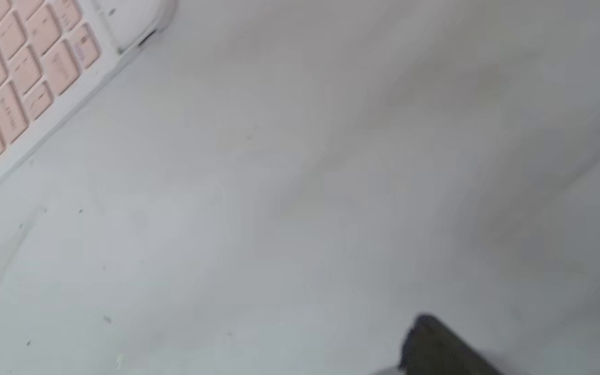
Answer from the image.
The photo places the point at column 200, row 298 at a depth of 0.158 m.
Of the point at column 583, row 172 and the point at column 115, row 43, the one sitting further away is the point at column 115, row 43.
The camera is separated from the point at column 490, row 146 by 0.129 m.
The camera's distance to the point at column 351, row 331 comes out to 0.146 m.
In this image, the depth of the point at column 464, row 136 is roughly 0.130 m.
